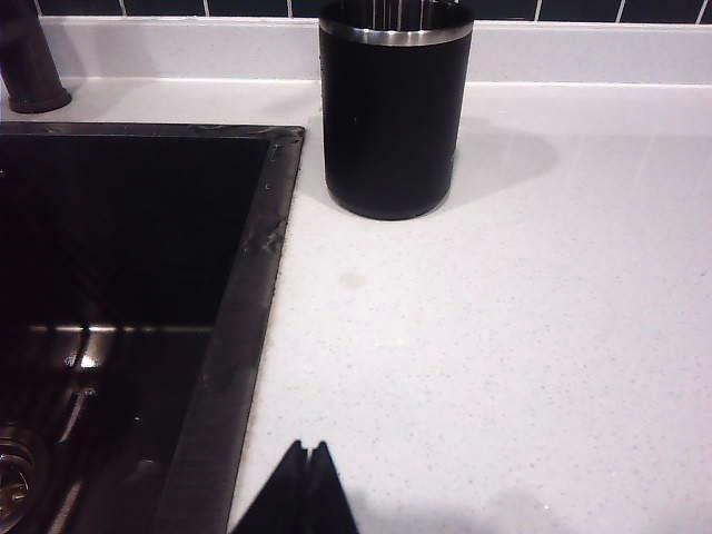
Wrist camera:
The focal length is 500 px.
The mug located at (395, 105) further away than the sink located at (134, 278)?
Answer:
No.
Work out how far the point at (21, 194) is from the camera's viewpoint.
Answer:
41.7 cm.
Tell me the distance from the viewpoint to the point at (342, 145).
Answer:
29.8 cm.
Camera-to-point at (537, 286) range?
Answer:
27.0 cm.
Who's farther from the camera here, the point at (498, 215) or the point at (169, 85)?
Answer:
The point at (169, 85).
distance the mug located at (395, 105) and the point at (537, 286)
Answer:
12.3 cm.
What's the camera's distance to the point at (257, 52)?
Answer:
48.5 cm.
i need the depth for the point at (476, 253)
Answer:
29.2 cm.
